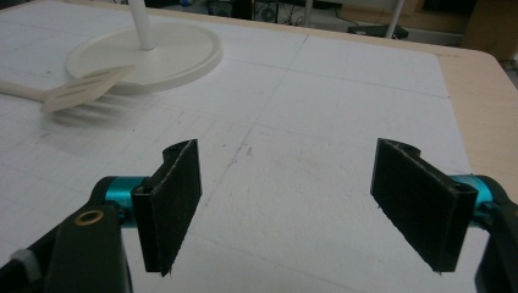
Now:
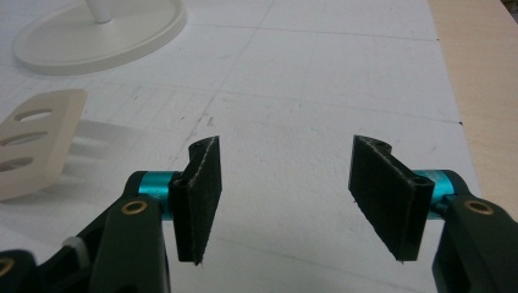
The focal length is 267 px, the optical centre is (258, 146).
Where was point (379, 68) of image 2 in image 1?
[398, 118]
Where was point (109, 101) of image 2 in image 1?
[155, 123]
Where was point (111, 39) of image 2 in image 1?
[156, 66]
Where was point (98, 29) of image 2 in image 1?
[143, 55]
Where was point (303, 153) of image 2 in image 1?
[334, 188]
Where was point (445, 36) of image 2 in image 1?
[454, 94]
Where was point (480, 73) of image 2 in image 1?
[487, 131]
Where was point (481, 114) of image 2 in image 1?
[489, 168]
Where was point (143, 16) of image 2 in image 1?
[184, 47]
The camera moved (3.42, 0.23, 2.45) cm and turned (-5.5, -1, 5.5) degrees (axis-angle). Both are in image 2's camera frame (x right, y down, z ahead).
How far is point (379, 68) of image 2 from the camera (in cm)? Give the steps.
In image 1: (398, 118)
Lens distortion: small
Corrected for the turn = (398, 118) rotated by (5.5, 1, -5.5) degrees = (402, 77)
Shift in x = 402 - 379 = 23 px
Pixels from centre = 402 - 258 = 144 px
Depth = (focal length × move right - pixels from centre × move ahead) / shift = (267 × 3.42 - 144 × 2.45) / 23 = (913.14 - 352.8) / 23 = 560.34 / 23 = 24.4 cm
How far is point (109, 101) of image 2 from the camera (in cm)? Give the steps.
In image 1: (155, 123)
Lens distortion: small
Corrected for the turn = (155, 123) rotated by (5.5, 1, -5.5) degrees = (156, 107)
Shift in x = 156 - 109 = 47 px
Pixels from centre = 156 - 258 = -102 px
Depth = (focal length × move right - pixels from centre × move ahead) / shift = (267 × 3.42 - (-102) × 2.45) / 47 = (913.14 - (-249.9)) / 47 = 1163.04 / 47 = 24.7 cm
